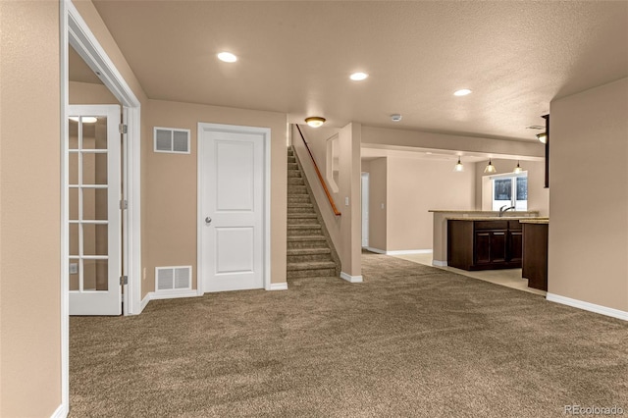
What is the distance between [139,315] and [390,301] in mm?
2609

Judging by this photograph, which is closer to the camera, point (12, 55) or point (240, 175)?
point (12, 55)

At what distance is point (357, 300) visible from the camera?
395cm

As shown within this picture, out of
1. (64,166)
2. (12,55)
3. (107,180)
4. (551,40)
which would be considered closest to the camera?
(12,55)

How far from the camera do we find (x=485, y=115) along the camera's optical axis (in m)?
4.62

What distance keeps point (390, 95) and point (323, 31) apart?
158 cm

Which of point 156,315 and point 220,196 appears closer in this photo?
point 156,315

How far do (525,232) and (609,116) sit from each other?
190 centimetres

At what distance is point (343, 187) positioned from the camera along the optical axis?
5.32 metres

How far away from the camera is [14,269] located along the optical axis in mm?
1298

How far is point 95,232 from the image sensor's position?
11.2 ft

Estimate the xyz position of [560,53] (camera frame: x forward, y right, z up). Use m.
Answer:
(2.78, 1.98, 1.25)

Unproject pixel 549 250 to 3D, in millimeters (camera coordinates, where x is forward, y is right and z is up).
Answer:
(4059, 2751, -488)

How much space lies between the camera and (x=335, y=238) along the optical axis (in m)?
5.62

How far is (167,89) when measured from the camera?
12.0 feet

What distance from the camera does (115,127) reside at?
11.0 ft

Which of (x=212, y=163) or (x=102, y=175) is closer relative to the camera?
(x=102, y=175)

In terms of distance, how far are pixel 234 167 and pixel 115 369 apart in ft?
8.75

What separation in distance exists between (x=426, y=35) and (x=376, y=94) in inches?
52.1

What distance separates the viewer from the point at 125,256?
3379mm

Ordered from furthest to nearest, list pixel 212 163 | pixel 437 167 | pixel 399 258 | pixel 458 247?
pixel 437 167 → pixel 399 258 → pixel 458 247 → pixel 212 163

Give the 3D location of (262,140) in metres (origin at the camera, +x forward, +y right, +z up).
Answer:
(4.49, -0.67, 0.88)

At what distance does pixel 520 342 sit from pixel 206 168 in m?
3.65
